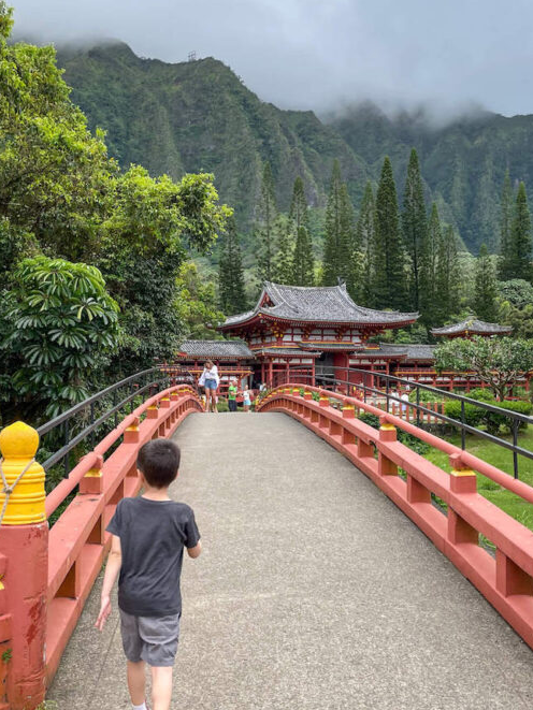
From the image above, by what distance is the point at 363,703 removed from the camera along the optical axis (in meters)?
3.46

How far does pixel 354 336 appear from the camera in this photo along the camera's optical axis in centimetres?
4384

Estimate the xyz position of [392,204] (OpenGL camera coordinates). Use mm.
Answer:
(11523, 13654, -67276)

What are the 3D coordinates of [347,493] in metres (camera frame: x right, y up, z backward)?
(0.88, -1.51, -7.74)

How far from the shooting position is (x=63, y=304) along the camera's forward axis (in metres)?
14.3

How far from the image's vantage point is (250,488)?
8000 millimetres

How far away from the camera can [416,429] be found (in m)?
6.72

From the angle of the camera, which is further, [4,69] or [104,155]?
[104,155]

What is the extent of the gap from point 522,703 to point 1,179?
15796 millimetres

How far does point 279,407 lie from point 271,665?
15470 millimetres

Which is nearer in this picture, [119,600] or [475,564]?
[119,600]

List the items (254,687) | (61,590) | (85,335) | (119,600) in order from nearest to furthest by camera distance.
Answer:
(119,600)
(254,687)
(61,590)
(85,335)

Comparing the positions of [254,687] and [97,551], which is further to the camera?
[97,551]

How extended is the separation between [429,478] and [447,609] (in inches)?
61.1

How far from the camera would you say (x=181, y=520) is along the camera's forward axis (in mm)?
3082

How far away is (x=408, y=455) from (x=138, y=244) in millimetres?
13077

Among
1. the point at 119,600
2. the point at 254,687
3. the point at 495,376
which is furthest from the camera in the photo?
the point at 495,376

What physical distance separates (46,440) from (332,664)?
12.3 metres

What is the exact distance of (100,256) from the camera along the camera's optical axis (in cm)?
1842

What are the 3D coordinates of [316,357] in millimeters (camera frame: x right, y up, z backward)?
(2955, -168, -42890)

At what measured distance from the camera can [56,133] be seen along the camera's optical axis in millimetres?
16154

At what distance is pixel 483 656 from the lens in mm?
3990

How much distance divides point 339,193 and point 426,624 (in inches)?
2995
